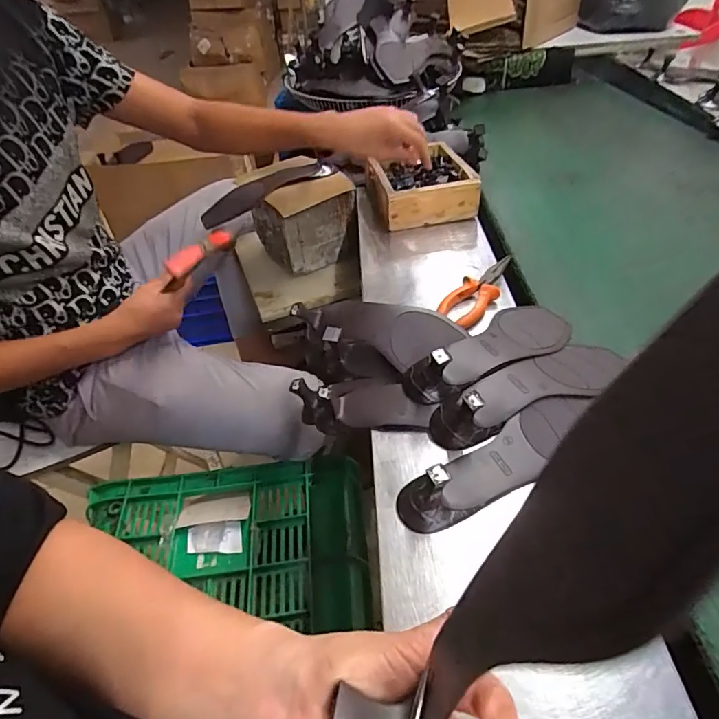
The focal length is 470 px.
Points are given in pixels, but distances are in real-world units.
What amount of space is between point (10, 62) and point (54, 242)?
205 mm

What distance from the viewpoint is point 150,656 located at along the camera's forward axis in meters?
0.247

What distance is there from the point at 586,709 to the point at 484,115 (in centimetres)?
128.4

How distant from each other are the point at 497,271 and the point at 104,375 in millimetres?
565

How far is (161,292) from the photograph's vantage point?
2.191 feet

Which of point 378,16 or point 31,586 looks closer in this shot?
point 31,586

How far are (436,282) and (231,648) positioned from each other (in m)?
0.515

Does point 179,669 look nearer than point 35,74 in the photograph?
Yes

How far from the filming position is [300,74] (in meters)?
1.094

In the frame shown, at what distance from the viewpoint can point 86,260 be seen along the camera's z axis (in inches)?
25.22

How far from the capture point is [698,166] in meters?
0.906

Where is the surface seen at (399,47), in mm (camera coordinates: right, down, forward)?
(91, -705, 1052)

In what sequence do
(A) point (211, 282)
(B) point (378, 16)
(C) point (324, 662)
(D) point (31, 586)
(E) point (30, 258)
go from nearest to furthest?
(C) point (324, 662)
(D) point (31, 586)
(E) point (30, 258)
(A) point (211, 282)
(B) point (378, 16)

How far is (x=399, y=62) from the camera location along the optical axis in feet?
3.467

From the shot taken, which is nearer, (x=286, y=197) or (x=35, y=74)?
(x=35, y=74)

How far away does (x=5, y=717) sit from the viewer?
0.578 feet

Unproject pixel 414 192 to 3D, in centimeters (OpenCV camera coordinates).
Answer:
(8.4, -25.6, 71.6)

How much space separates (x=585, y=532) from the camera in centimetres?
15.1

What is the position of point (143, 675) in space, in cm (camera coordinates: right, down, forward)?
(-11.3, 16.5, 24.3)

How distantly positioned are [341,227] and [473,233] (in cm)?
25.4

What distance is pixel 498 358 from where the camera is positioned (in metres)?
0.495

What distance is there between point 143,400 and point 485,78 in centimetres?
136.6

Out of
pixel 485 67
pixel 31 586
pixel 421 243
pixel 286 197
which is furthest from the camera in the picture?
pixel 485 67
